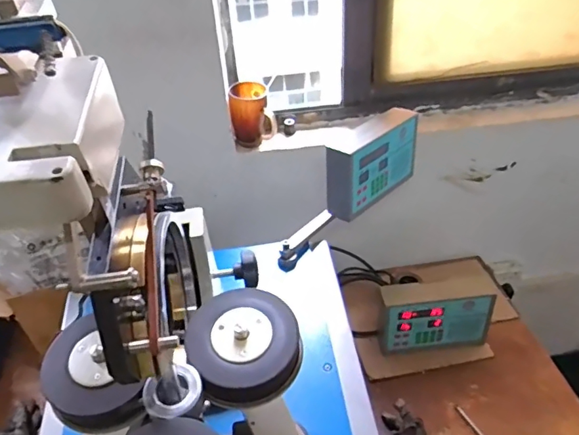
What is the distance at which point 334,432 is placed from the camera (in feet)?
2.313

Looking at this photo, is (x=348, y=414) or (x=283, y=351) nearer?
(x=283, y=351)

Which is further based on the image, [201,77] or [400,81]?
[400,81]

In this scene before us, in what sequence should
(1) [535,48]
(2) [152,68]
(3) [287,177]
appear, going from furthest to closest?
(1) [535,48]
(3) [287,177]
(2) [152,68]

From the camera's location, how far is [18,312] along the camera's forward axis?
95.4cm

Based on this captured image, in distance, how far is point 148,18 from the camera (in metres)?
0.840

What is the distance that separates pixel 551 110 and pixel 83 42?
3.206 ft

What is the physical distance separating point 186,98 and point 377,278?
1.952 feet

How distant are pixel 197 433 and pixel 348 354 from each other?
346 millimetres

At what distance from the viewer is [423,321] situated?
3.250 ft

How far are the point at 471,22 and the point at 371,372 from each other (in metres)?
0.792

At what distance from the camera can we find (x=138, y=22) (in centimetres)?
83.8

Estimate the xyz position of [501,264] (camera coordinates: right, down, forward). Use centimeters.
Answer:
(56.5, 12.5, 130.4)

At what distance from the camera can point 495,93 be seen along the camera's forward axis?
1.073 m

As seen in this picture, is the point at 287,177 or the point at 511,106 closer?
the point at 287,177

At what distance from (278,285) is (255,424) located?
32.4 cm

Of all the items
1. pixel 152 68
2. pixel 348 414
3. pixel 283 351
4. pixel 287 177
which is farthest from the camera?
pixel 287 177

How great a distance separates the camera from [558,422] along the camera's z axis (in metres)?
0.896

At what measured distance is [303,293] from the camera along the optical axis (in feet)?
2.902

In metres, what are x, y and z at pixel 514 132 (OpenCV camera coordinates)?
(0.485, -0.183, 1.054)

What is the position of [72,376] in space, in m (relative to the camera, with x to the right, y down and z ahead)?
(-0.238, 0.175, 0.538)

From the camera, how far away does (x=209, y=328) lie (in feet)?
1.894

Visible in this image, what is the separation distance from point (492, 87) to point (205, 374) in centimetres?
88.6
